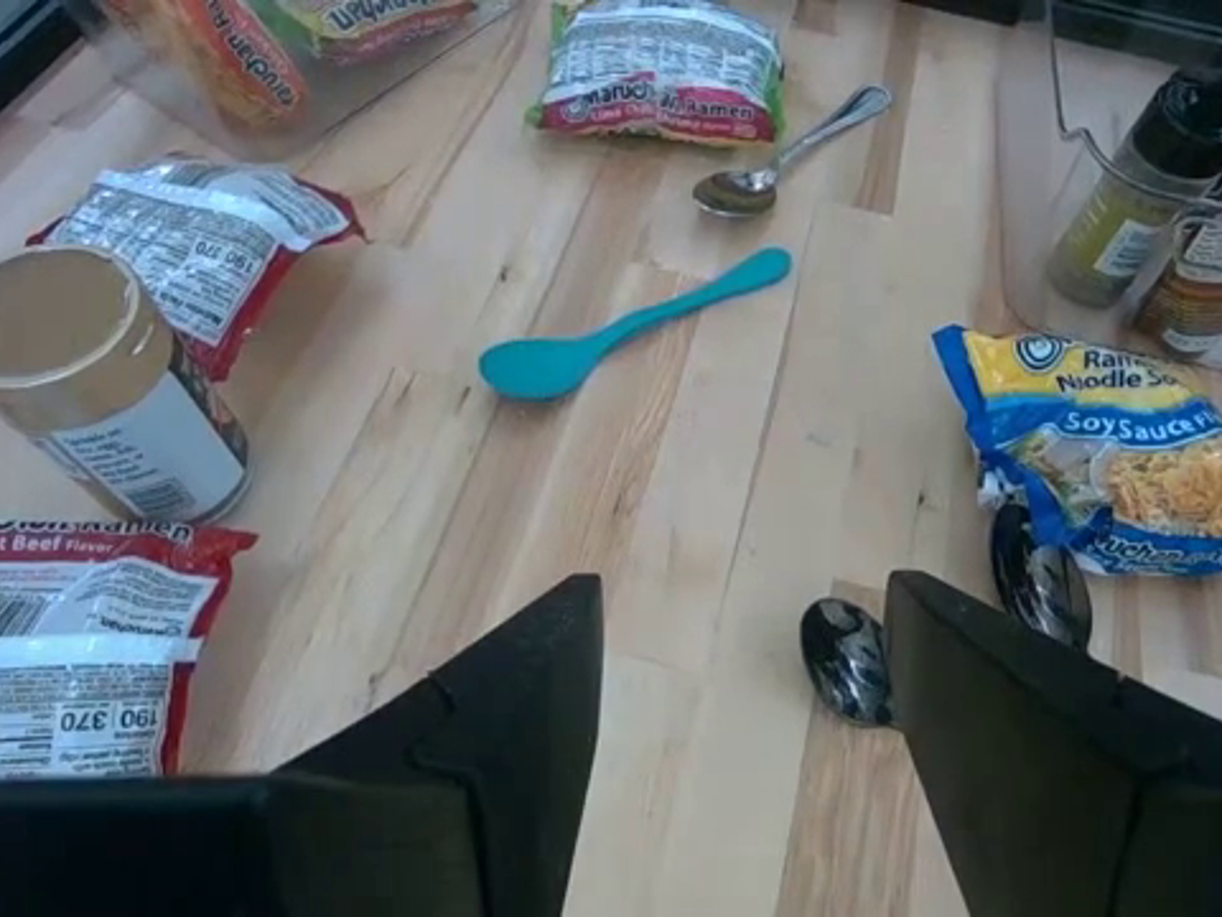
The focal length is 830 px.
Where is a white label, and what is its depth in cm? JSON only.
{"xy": [154, 454], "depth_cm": 28.9}
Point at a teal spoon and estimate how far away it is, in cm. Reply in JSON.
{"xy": [538, 368], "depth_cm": 38.5}
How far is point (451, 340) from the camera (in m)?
0.40
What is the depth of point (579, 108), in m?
0.45
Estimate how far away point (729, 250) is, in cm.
44.3
